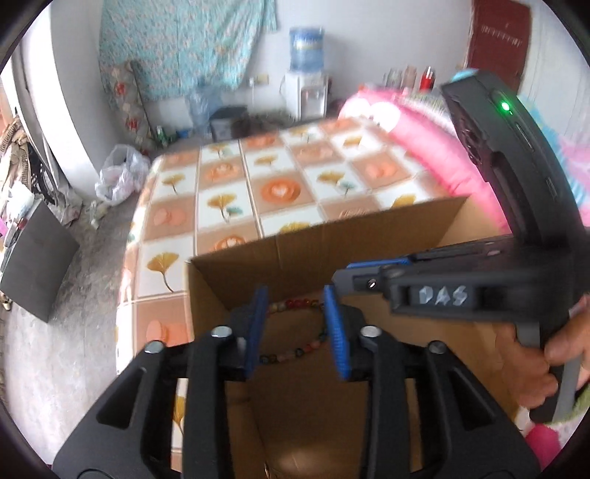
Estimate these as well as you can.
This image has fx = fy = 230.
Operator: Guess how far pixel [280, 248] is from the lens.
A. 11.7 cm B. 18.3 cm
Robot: B
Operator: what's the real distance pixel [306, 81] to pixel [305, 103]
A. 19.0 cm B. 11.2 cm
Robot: A
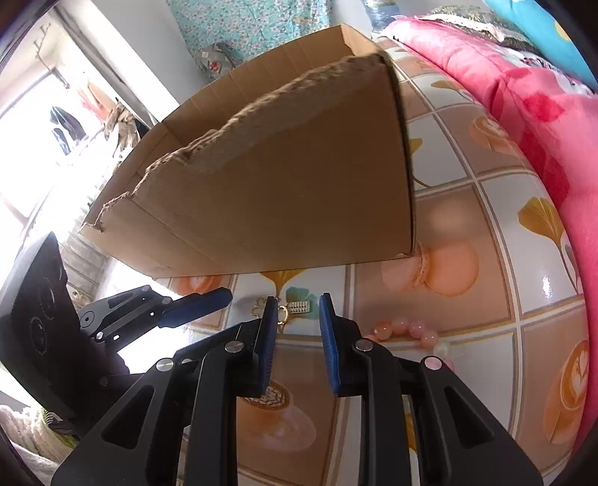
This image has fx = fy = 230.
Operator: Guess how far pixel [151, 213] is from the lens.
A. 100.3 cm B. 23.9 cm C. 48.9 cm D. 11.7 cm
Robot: D
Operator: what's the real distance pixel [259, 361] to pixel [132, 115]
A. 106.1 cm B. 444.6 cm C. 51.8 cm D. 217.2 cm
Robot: D
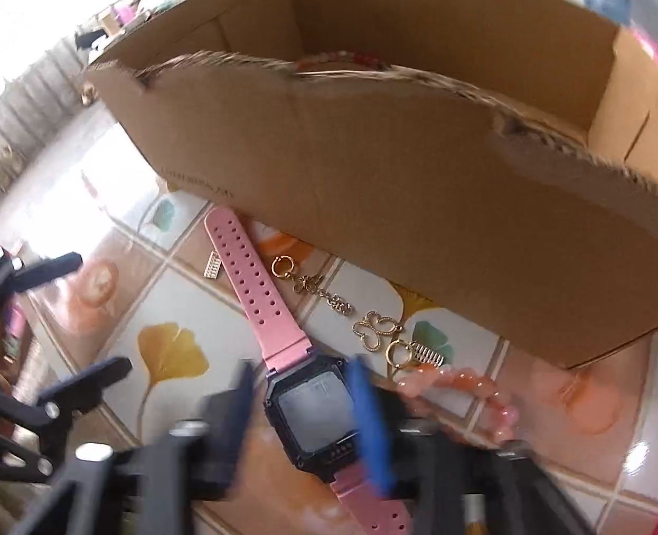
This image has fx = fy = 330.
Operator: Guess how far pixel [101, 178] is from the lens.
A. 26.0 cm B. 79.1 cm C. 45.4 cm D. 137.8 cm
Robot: A
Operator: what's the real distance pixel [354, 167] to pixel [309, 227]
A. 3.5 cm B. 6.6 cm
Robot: B
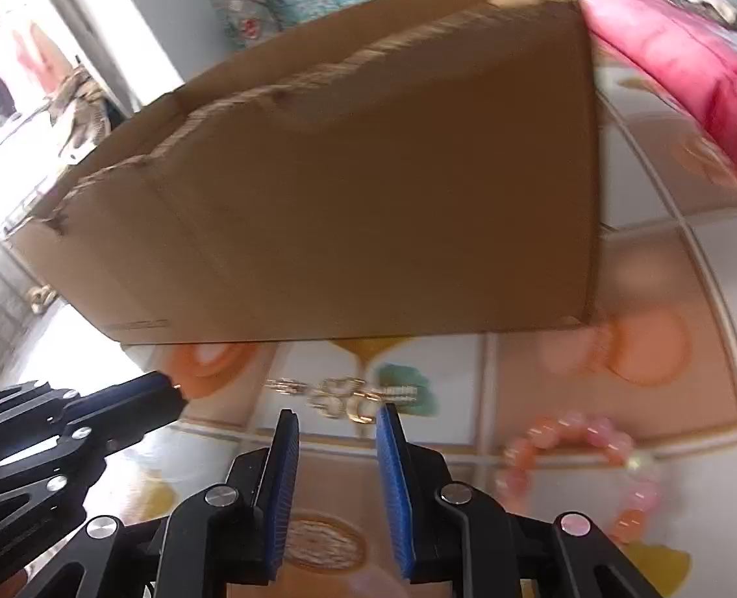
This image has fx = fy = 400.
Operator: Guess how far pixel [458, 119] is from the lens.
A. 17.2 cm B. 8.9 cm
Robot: B
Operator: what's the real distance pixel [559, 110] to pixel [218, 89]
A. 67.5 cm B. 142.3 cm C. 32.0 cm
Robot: C
